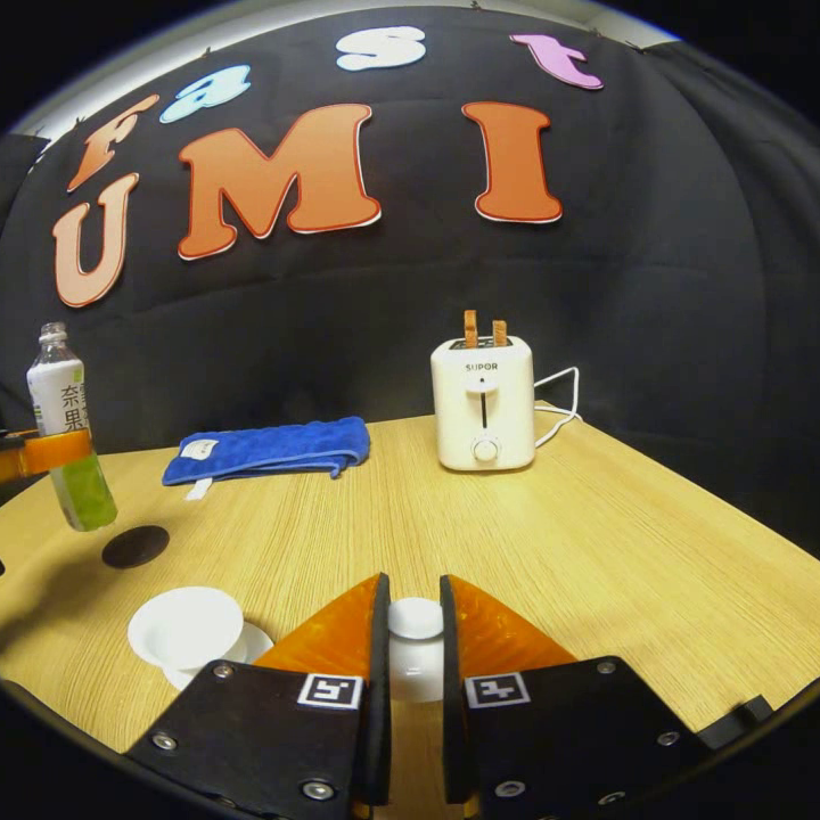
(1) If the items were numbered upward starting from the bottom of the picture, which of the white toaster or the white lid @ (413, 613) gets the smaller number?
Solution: the white lid
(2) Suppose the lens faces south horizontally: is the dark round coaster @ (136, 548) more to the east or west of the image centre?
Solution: east
